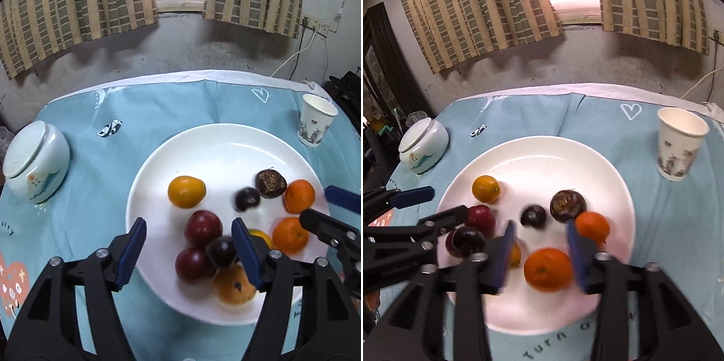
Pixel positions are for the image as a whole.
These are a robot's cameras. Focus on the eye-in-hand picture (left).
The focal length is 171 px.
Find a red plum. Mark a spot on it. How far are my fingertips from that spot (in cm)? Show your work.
Where the fingertips would meet: at (188, 221), depth ≈ 13.1 cm
Red plum: at (203, 229), depth ≈ 15.5 cm
Ahead = object depth - fingertip depth = 15.5 - 13.1 = 2.4 cm
Right of the fingertips ≈ 1.4 cm
Down from the fingertips ≈ 1.4 cm
Total distance = √(ahead² + right² + down²) = √(2.4² + 1.4² + 1.4²) = 3.1 cm
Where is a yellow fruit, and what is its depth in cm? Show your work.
Location: (186, 192)
Edges: (167, 192), (206, 192)
Span in the image = 206 - 167 = 39 px
True span ≈ 4.2 cm
Distance from the camera = focal length · true span / span in the image = 171 · 4.2 / 39 = 18.4 cm
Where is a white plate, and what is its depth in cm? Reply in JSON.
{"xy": [216, 144], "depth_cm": 23.6}
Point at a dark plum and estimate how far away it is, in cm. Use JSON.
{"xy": [221, 251], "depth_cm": 12.9}
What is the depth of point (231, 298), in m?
0.126
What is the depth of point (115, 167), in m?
0.231
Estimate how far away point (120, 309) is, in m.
0.140
